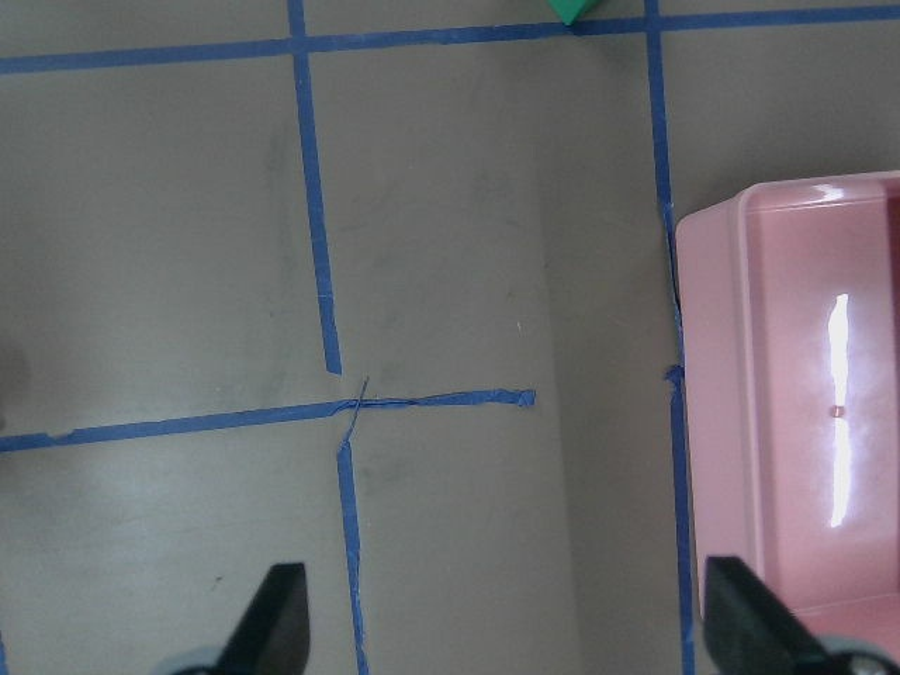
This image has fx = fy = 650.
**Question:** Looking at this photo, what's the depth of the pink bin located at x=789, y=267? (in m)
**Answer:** 0.461

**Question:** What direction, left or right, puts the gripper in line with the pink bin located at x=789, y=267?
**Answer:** right

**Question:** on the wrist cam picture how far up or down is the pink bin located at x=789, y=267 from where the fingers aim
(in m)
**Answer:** up: 0.080

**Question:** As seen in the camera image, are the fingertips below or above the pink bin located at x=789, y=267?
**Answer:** below

